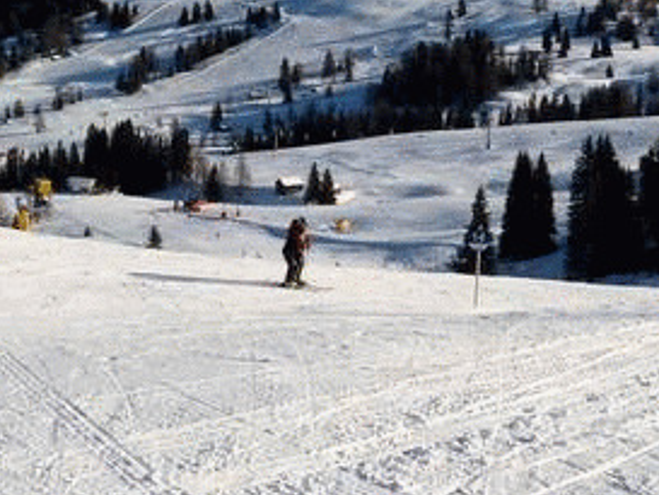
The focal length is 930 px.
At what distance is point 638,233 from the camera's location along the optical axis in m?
66.4

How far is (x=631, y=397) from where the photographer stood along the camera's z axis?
449 inches

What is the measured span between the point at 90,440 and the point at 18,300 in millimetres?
9804

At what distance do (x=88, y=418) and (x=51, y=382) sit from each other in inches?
70.4

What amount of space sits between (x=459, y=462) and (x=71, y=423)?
429 centimetres

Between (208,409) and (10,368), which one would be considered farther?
(10,368)

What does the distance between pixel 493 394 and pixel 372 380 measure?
5.24 ft

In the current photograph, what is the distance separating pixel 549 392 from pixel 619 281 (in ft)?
170

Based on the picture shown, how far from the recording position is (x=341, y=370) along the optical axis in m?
12.8

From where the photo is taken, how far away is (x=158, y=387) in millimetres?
11981

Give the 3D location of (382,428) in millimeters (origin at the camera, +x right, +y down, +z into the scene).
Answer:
(570, 1901, 10237)

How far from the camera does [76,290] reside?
2031 cm

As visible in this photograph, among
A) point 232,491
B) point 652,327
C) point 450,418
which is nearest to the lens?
point 232,491

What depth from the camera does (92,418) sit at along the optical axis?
10688 millimetres

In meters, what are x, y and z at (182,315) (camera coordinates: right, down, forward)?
(-2.72, 1.21, 17.47)

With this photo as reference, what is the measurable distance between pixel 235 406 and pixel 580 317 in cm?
901

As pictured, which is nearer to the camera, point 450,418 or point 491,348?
point 450,418

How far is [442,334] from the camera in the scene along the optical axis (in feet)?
51.3

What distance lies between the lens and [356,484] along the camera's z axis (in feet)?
28.4

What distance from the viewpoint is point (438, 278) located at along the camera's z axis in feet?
84.9

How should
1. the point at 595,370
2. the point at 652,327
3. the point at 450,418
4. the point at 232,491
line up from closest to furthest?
1. the point at 232,491
2. the point at 450,418
3. the point at 595,370
4. the point at 652,327

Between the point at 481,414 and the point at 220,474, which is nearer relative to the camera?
the point at 220,474

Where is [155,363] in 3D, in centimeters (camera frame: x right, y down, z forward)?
(-242, 158, 1327)
